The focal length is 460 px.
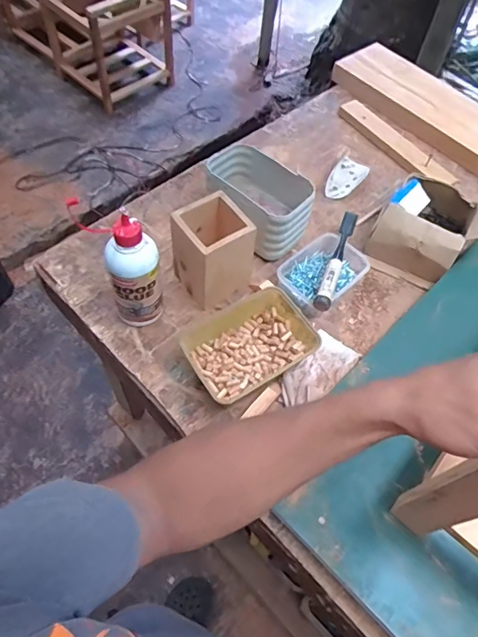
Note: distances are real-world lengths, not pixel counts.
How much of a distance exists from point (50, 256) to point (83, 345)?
3.068ft

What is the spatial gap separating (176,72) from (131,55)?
31.1 cm

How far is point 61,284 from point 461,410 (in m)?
0.65

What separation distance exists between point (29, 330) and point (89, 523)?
61.30 inches

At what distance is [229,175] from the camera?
804mm

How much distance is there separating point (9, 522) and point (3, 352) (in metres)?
1.57

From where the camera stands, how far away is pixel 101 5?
2.13 meters

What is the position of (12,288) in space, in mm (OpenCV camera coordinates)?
(-921, -121, 1877)

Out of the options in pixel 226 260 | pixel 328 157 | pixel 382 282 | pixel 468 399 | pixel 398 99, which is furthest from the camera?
pixel 398 99

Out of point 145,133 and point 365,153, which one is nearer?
point 365,153

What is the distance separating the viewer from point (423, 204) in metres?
0.81

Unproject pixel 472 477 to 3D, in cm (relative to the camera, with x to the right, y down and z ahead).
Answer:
(19.7, 13.4, 38.9)

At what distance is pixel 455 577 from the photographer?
20.33 inches

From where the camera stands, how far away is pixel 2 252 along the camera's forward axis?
2.06 metres

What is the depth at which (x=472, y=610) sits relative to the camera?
19.73 inches

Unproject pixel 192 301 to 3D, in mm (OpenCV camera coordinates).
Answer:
(-73, -27, 728)

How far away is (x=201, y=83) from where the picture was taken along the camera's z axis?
2463mm

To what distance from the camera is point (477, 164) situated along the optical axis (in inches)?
37.08

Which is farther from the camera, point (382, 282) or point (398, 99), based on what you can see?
point (398, 99)

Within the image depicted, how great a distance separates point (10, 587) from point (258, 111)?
2520mm

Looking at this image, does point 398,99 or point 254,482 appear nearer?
point 254,482

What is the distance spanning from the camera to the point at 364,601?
505mm

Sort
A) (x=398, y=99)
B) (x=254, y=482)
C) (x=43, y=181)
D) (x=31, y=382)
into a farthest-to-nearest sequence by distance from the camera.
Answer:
(x=43, y=181), (x=31, y=382), (x=398, y=99), (x=254, y=482)
